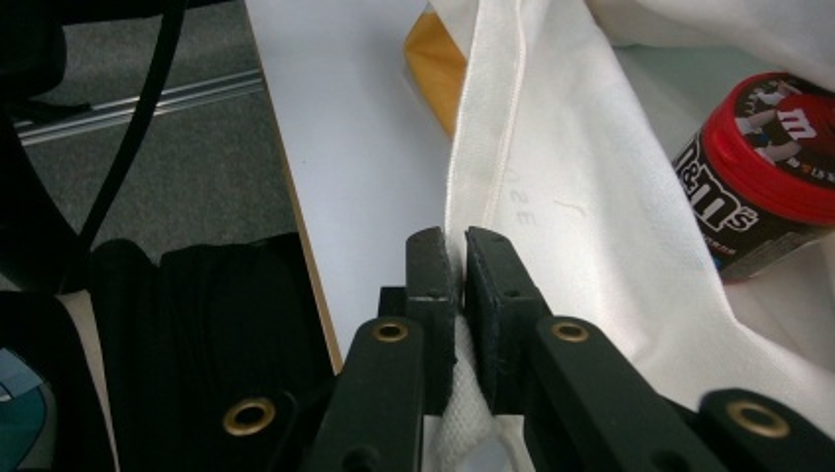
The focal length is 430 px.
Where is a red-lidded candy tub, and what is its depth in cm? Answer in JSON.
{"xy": [763, 176], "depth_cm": 15.2}
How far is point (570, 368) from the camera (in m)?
0.062
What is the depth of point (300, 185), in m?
0.238
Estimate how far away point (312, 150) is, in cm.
25.0
